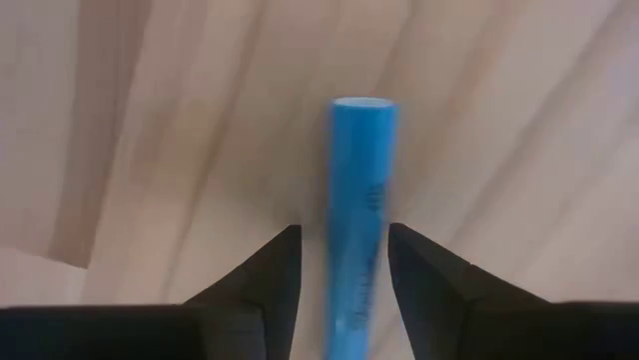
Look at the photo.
<question>For this image, determine the depth of the blue marker seen at (362, 121). (Unit: mm) No need to be exact.</question>
<answer>~91 millimetres</answer>
<question>how far should the hand go to the side and up or down to be in front of the blue marker seen at (362, 121)
(Unit: mm) No need to be exact.</question>
<answer>right 3 millimetres and up 40 millimetres</answer>
